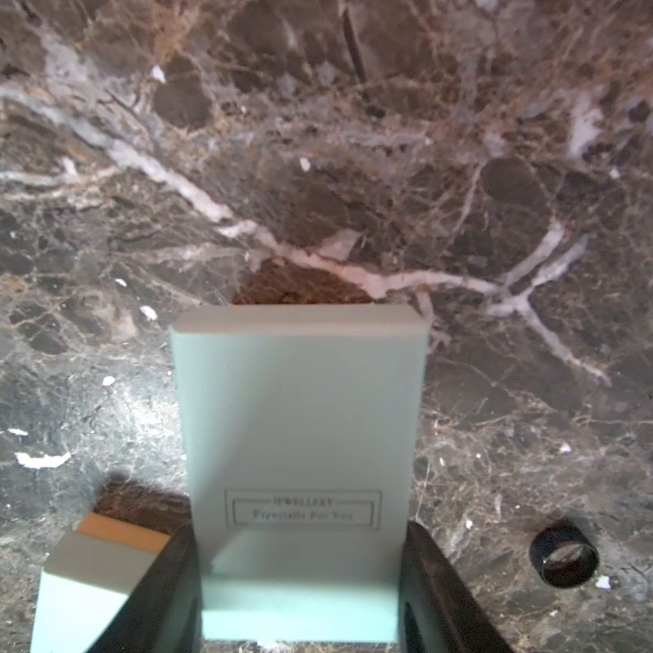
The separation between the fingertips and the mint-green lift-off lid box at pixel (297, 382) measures 4.6 cm.
